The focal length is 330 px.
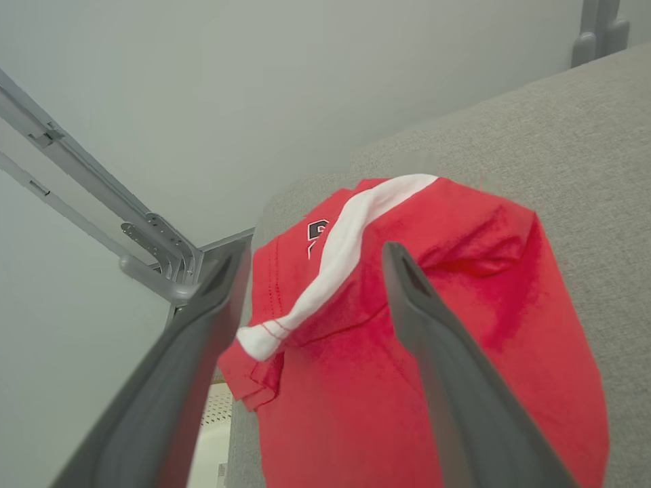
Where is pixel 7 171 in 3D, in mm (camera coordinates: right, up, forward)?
(-543, 124, 509)

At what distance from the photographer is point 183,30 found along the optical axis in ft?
1.66

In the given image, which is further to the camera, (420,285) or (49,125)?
(49,125)

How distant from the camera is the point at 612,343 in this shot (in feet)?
0.64

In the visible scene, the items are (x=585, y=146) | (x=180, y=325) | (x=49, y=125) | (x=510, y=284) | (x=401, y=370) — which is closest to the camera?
(x=180, y=325)

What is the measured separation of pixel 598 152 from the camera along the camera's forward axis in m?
0.27

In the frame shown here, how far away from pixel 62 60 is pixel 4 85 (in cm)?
13.0

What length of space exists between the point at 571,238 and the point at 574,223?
1.4cm

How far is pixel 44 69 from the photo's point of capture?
20.43 inches

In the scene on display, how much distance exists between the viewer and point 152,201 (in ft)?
2.47

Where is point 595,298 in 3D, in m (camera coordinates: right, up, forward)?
(0.168, -0.034, 0.211)

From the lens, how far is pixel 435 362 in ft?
0.23

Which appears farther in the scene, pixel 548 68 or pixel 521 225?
pixel 548 68

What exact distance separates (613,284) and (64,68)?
30.78 inches

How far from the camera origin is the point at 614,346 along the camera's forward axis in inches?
7.60

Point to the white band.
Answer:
(347, 230)

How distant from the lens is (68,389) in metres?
0.49

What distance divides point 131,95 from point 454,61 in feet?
1.95
